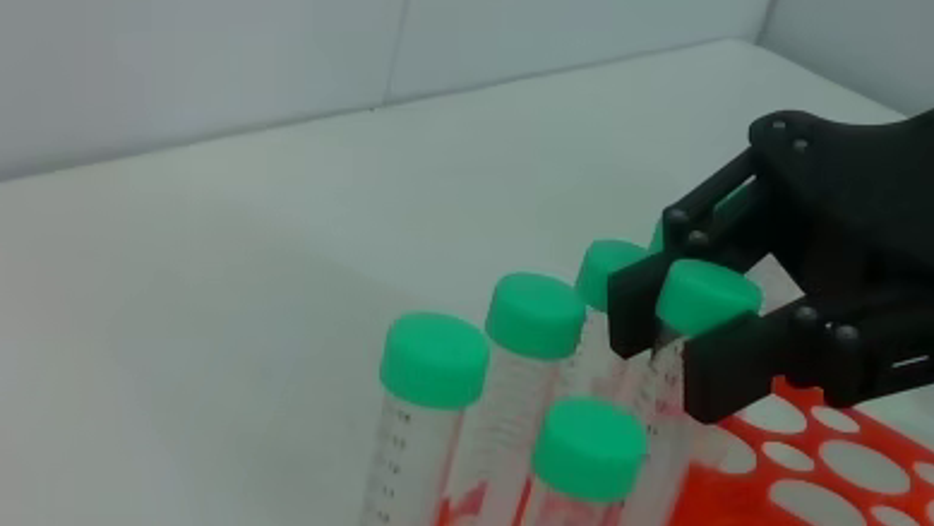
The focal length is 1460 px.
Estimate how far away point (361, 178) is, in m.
0.623
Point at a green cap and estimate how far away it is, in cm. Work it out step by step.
Pixel: (433, 351)
Endpoints: (386, 351), (485, 371)
Apparent span = √((485 - 386)² + (371 - 351)²) = 101 px
True span ≈ 1.9 cm
Depth = focal length · true span / apparent span = 1460 · 1.9 / 101 = 27.5 cm
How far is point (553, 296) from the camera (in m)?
0.313
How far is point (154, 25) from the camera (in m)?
0.556
